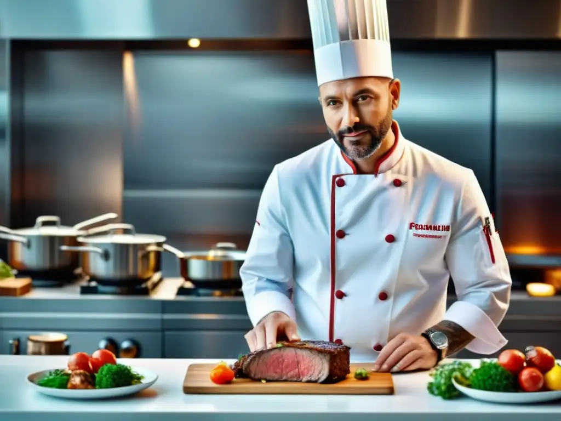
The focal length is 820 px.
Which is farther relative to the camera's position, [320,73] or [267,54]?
[267,54]

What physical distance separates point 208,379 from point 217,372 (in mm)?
60

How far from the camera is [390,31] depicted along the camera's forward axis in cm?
412

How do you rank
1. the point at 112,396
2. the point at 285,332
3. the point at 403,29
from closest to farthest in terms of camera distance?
the point at 112,396
the point at 285,332
the point at 403,29

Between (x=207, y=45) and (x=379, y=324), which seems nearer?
(x=379, y=324)

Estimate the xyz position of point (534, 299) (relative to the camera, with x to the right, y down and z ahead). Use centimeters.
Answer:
(122, 43, 395)

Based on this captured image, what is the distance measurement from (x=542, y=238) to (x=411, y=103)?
3.25 ft

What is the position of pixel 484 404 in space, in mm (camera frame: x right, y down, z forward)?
(480, 458, 1933)

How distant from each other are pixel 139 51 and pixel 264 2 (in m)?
0.81

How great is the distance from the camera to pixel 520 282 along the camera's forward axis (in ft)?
14.0

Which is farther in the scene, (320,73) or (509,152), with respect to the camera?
(509,152)

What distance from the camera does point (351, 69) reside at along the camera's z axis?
2.49 metres

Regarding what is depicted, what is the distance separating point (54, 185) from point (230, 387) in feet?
9.56

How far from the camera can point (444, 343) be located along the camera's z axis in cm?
234

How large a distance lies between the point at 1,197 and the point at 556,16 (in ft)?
9.96

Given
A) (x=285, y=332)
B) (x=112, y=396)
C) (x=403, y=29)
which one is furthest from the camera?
(x=403, y=29)

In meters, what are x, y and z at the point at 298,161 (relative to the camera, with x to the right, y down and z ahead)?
(0.06, -0.17, 2.84)

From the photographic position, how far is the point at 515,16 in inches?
161

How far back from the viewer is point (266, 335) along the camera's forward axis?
7.88 feet

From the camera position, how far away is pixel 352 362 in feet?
7.86

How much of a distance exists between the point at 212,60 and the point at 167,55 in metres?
0.25

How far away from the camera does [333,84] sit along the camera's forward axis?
8.19 ft

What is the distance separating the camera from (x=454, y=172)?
8.80 ft
